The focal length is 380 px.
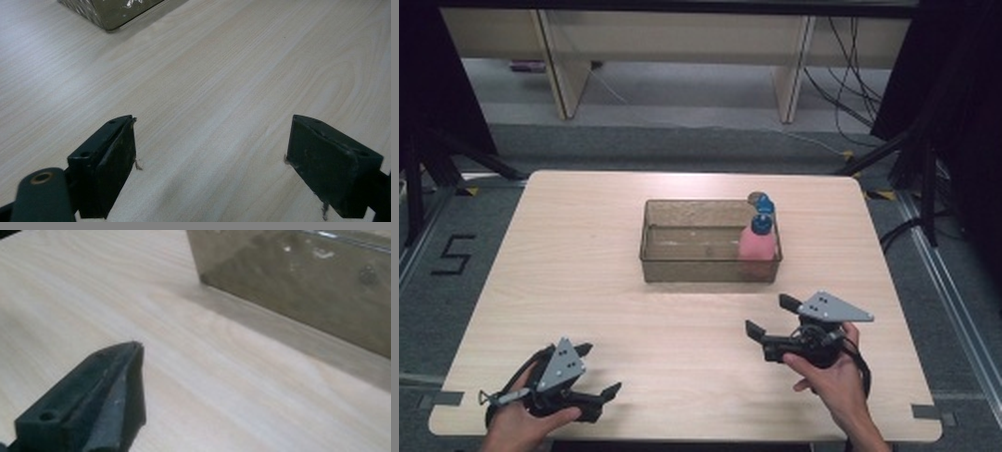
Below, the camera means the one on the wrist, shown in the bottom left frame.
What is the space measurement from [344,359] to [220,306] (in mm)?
112

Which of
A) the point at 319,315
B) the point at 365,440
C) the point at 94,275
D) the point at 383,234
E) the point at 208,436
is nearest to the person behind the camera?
the point at 365,440

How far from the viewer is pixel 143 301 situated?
343 millimetres

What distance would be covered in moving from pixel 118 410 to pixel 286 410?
0.155 meters

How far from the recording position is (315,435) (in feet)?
0.667

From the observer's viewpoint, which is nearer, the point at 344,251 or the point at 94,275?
the point at 344,251

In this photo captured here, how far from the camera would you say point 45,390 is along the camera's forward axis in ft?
0.934

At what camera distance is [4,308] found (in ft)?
1.268

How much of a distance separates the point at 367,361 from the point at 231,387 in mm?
89

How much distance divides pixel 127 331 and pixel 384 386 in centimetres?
19.7

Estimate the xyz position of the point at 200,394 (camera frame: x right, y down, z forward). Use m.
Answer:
(0.004, 0.034, 0.246)

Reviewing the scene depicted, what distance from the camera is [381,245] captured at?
0.328 m

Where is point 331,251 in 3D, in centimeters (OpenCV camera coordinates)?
(7.8, -5.1, 21.0)

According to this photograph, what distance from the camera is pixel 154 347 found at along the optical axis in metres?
0.293

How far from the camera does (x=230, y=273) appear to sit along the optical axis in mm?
300

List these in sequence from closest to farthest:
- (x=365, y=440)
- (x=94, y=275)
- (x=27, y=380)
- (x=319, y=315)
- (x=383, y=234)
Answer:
1. (x=365, y=440)
2. (x=319, y=315)
3. (x=27, y=380)
4. (x=383, y=234)
5. (x=94, y=275)

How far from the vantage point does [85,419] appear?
73mm

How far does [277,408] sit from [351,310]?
77 mm

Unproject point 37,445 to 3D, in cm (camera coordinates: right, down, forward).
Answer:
(-2.6, 1.7, 6.8)

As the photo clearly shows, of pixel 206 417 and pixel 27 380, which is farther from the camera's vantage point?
pixel 27 380

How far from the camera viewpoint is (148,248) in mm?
418

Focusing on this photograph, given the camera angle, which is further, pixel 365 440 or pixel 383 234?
pixel 383 234

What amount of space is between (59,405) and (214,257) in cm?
24.7
